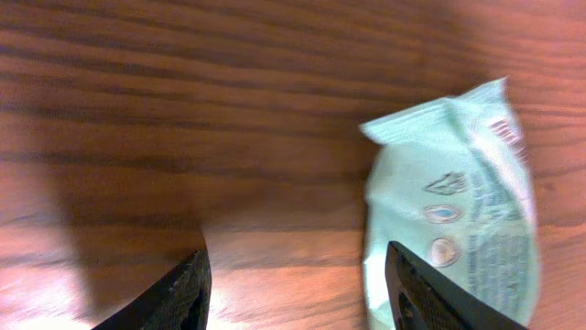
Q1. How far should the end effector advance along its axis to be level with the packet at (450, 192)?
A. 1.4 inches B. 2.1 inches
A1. A

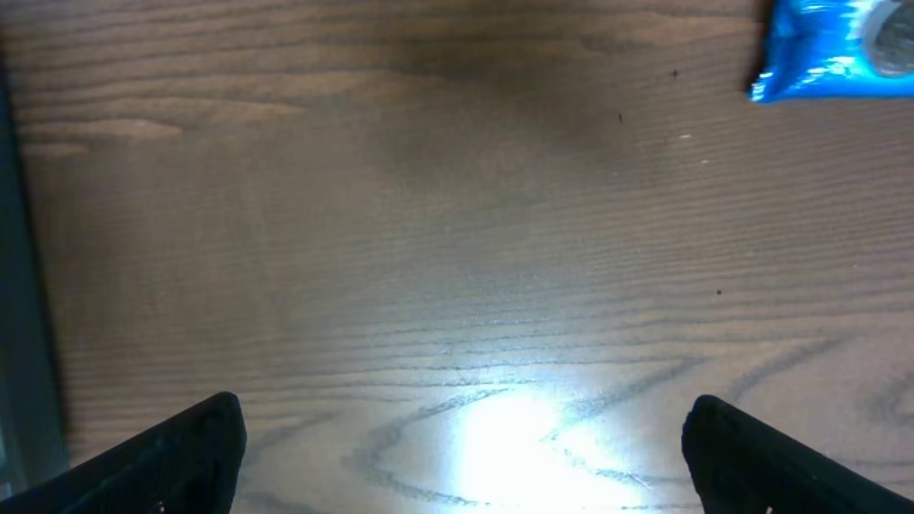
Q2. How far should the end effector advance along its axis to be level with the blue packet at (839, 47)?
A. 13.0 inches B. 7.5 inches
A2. B

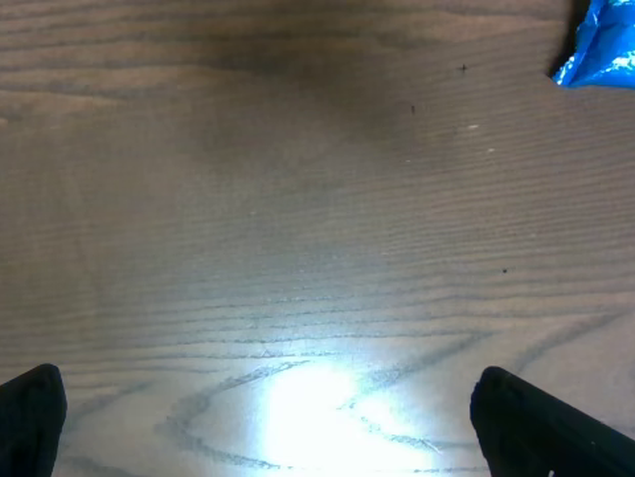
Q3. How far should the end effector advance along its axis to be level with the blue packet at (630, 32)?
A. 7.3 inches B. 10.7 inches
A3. A

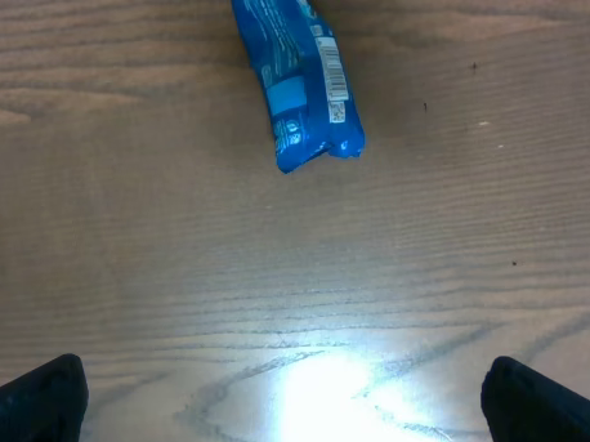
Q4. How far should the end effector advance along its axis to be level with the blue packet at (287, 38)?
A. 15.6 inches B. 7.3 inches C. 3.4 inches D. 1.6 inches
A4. B

